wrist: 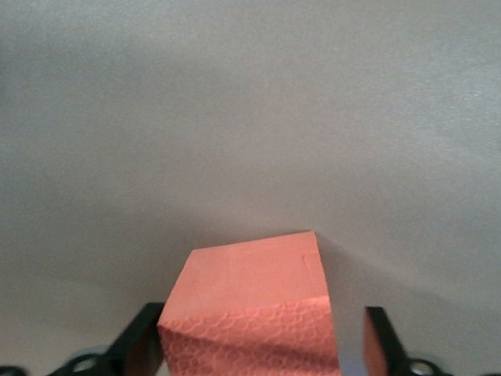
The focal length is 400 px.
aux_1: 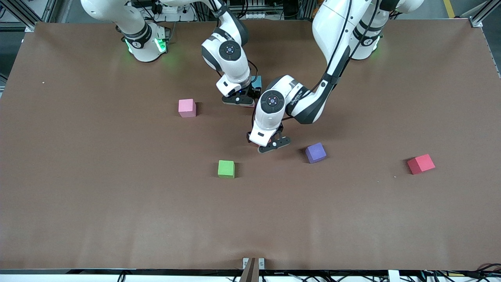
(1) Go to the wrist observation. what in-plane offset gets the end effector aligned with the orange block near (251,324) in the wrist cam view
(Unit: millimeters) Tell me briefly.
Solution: Move 2 mm left and 19 mm up.
